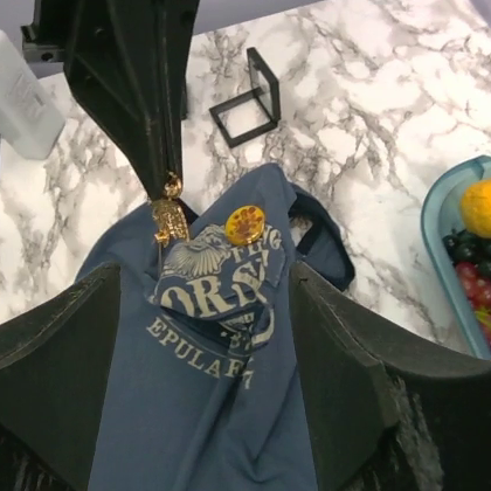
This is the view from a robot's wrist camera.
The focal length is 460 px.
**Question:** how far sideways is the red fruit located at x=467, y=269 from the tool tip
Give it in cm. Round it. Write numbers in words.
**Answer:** Right twenty-three centimetres

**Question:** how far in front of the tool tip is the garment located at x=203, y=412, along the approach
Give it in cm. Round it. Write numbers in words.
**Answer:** Five centimetres

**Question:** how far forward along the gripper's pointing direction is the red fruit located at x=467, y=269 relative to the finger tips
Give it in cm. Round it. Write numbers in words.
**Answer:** Fifteen centimetres

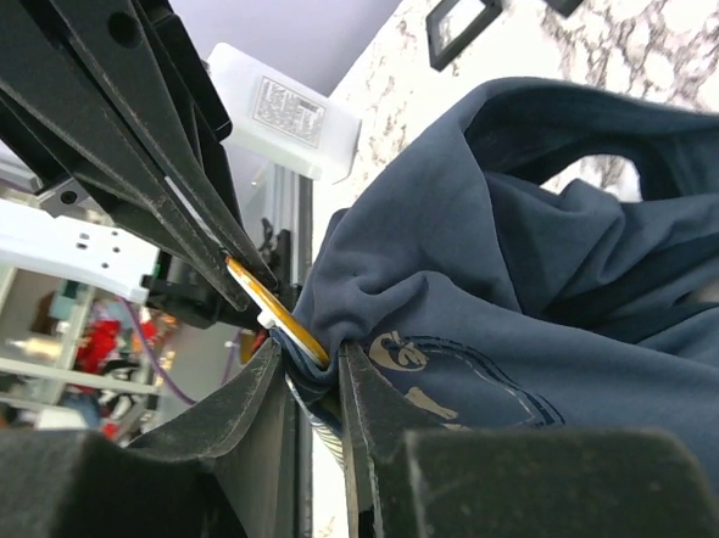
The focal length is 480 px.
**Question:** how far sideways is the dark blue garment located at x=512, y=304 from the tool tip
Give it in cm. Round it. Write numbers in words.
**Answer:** Right seven centimetres

